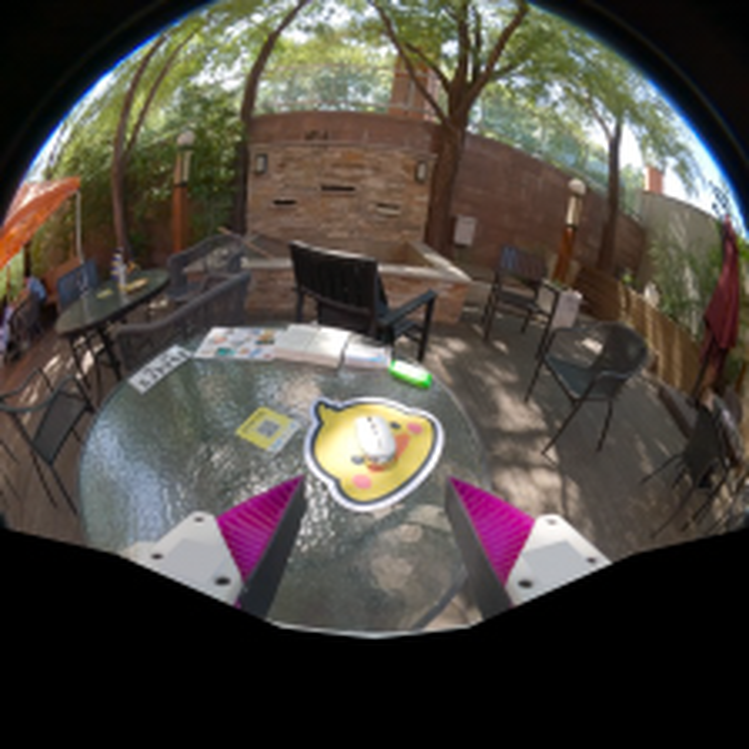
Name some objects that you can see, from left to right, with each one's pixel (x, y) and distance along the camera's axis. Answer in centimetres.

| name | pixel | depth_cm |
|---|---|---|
| round glass patio table | [168, 453] | 38.0 |
| lamp post | [182, 168] | 210.8 |
| black metal chair | [225, 305] | 91.5 |
| yellow square card | [269, 429] | 46.6 |
| yellow cartoon mouse pad | [332, 453] | 44.5 |
| black metal chair | [349, 292] | 112.9 |
| white computer mouse | [372, 433] | 45.9 |
| bright green case | [412, 376] | 61.9 |
| black metal chair | [529, 269] | 253.1 |
| lamp post | [576, 192] | 257.4 |
| black metal chair | [600, 379] | 111.3 |

